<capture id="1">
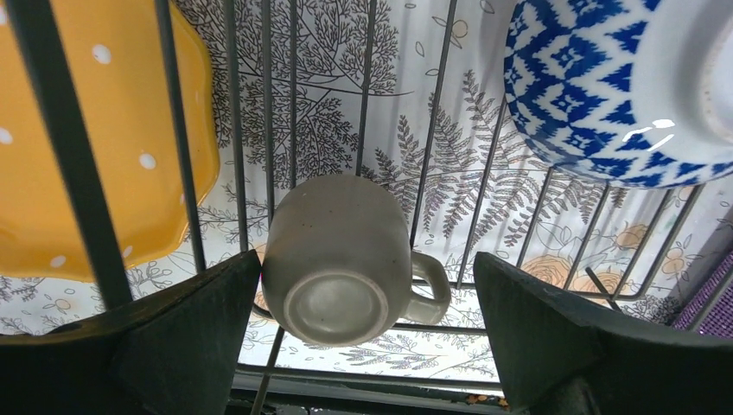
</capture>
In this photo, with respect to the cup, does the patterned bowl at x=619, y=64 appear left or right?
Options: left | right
right
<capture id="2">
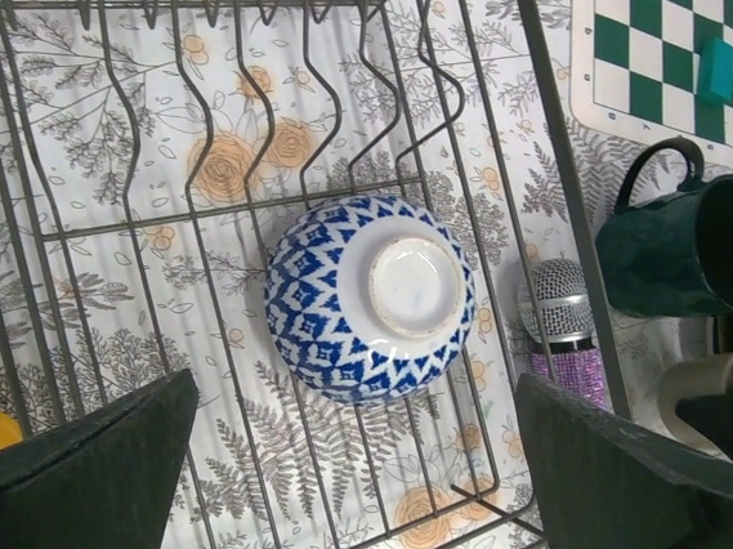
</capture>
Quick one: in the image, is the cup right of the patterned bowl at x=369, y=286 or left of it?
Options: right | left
right
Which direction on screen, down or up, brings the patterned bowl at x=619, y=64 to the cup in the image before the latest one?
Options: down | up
down
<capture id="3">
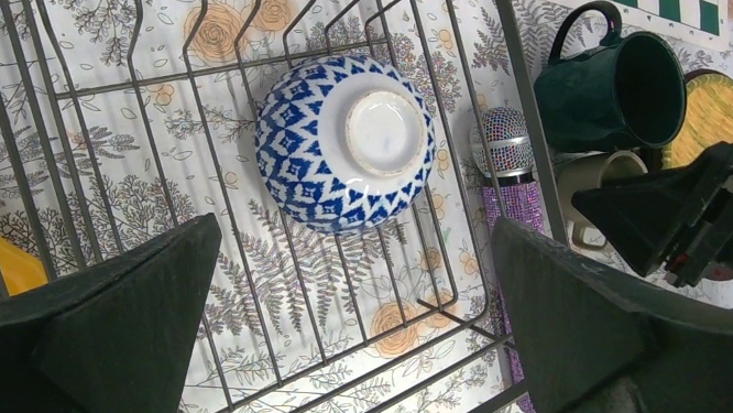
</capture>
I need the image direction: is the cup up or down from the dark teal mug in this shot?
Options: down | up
down
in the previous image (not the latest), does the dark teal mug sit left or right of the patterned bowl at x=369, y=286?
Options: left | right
right
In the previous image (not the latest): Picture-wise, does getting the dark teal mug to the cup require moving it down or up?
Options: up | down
down
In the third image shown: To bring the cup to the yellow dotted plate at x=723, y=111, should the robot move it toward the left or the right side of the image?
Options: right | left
right
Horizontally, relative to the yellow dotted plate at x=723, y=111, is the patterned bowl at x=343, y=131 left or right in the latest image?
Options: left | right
left
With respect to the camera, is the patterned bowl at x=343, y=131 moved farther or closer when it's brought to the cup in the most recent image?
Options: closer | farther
farther
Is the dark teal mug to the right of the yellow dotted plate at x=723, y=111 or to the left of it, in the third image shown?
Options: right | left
left
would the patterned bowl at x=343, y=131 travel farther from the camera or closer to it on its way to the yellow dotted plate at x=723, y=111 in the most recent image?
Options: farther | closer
farther
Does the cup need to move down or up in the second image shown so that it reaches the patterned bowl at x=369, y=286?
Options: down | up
up
